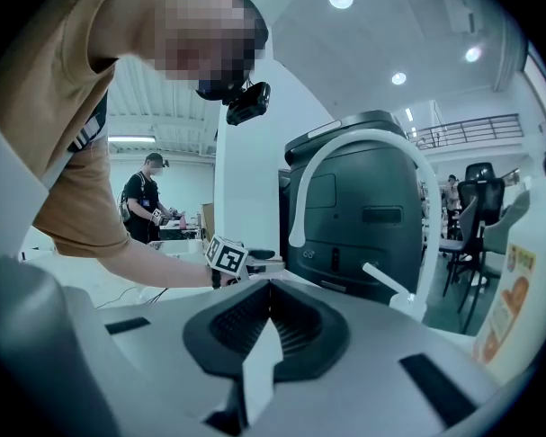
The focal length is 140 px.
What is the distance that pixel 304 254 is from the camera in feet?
1.788

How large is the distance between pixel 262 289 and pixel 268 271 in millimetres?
272

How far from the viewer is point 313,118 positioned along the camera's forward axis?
1953 mm

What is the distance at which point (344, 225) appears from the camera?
0.424m

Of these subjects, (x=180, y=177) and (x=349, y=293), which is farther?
(x=180, y=177)

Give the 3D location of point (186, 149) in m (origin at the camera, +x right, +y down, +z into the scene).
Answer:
(-2.179, -1.725, 2.858)

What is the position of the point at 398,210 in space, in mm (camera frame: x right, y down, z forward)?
(357, -19, 310)

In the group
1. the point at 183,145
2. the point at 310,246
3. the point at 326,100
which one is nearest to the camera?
the point at 310,246

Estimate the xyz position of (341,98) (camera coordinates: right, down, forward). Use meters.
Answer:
(2.173, -3.755, 3.152)

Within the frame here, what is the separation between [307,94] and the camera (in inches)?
74.93

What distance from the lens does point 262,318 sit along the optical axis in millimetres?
95

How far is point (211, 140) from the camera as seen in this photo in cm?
245.3

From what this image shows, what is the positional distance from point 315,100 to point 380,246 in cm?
294.9

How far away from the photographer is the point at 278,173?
555mm

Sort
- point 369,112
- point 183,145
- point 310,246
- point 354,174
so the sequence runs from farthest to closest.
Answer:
1. point 183,145
2. point 310,246
3. point 354,174
4. point 369,112

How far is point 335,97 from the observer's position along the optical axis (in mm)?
3158

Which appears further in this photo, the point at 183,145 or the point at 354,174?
the point at 183,145

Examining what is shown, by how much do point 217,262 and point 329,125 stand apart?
50.0 centimetres

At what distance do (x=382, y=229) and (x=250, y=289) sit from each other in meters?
0.423

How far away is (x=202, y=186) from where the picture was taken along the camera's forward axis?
321.1cm

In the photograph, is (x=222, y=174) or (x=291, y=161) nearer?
(x=222, y=174)

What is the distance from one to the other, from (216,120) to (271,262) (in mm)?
2471

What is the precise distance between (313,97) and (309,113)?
583 mm
